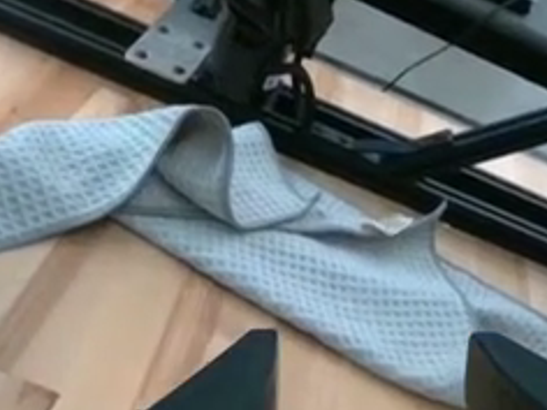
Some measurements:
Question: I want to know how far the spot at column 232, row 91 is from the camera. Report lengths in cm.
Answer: 58.0 centimetres or so.

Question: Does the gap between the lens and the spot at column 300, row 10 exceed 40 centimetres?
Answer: yes

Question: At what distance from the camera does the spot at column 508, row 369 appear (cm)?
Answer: I'd say 8.8 centimetres.

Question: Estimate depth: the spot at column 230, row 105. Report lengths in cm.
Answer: It's 58.2 centimetres away.

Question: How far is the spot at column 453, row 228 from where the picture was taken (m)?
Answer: It's about 0.580 metres away.

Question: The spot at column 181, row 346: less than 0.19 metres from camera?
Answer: no

